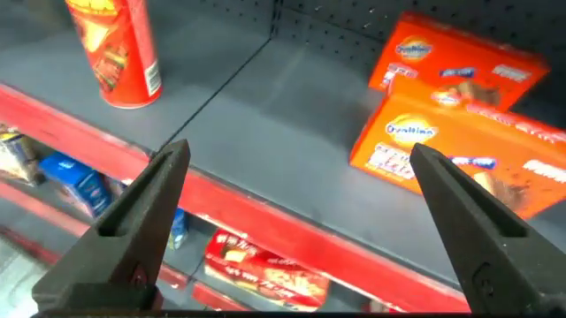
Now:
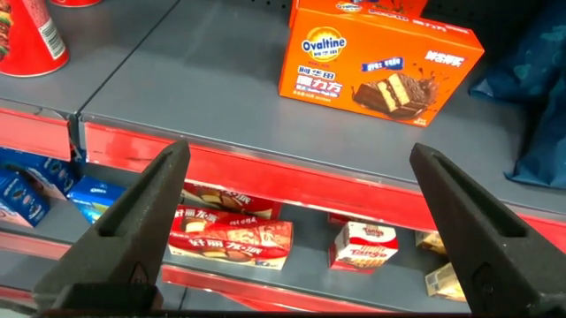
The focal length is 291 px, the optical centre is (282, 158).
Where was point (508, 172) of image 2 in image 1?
out of view
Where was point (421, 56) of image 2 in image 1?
[518, 164]
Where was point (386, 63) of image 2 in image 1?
[476, 160]
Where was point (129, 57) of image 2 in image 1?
[212, 99]
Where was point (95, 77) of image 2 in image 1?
[180, 116]
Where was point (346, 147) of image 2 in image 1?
[411, 238]
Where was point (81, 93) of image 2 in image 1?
[166, 131]
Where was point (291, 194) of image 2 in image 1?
[343, 276]
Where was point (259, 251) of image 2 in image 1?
[291, 295]
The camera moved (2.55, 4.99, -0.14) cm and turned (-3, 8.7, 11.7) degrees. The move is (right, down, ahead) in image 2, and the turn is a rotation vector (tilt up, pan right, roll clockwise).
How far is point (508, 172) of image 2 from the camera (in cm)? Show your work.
In image 1: out of view, so can't triangulate
Estimated depth ~ 30.5 cm
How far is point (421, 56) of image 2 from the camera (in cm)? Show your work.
In image 1: (518, 164)
Lens distortion: small
With the camera's turn undone = (518, 164) rotated by (3, -8.7, -11.7) degrees = (449, 110)
Disparity in y = 110 - 56 = 54 px
Pixels from centre = 110 - 158 = -48 px
Depth = (focal length * move down - pixels from centre * move ahead) / disparity = (291 * 4.99 - (-48) * (-0.14)) / 54 = (1452.09 - 6.72) / 54 = 1445.37 / 54 = 26.8 cm
